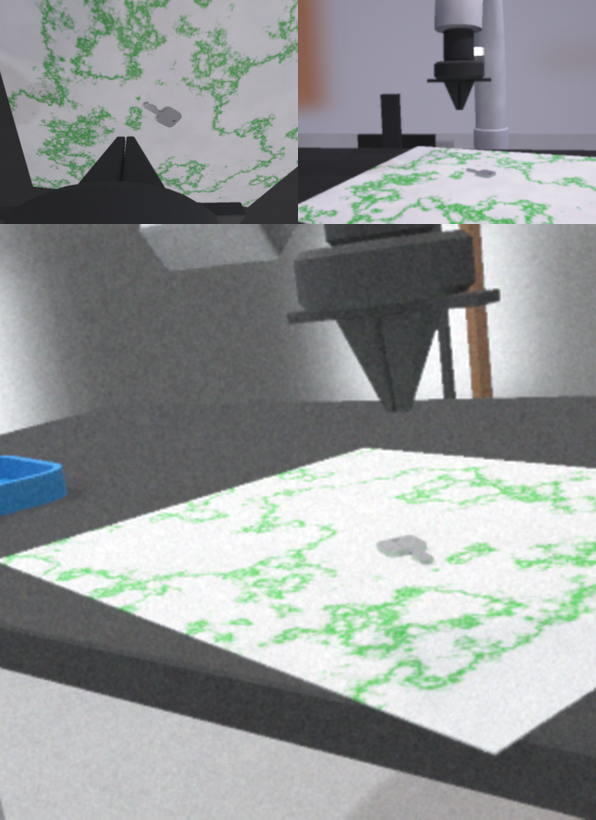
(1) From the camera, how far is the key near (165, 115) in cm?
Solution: 22.6
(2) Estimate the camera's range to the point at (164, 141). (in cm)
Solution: 26.1
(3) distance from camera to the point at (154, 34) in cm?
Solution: 17.1
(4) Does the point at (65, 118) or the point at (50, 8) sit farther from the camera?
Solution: point at (65, 118)
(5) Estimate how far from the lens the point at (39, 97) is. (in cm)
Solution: 21.0
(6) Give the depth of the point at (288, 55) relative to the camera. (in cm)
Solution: 18.7
